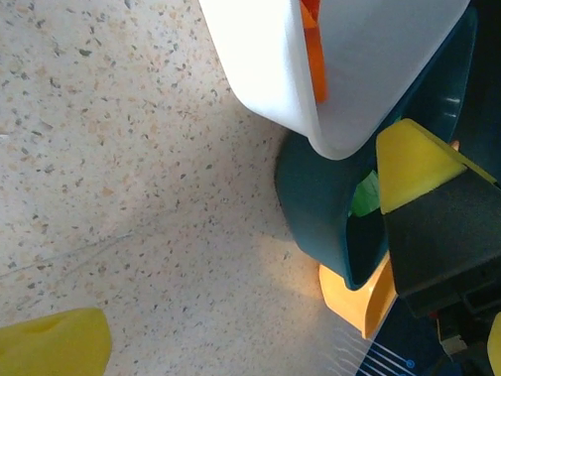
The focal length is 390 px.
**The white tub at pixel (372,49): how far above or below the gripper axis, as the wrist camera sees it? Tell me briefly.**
Moving 0.037m up aligns it.

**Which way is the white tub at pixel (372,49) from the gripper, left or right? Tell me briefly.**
Right, that's it.

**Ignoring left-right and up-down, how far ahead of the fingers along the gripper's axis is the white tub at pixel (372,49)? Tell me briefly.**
Approximately 0.215m.

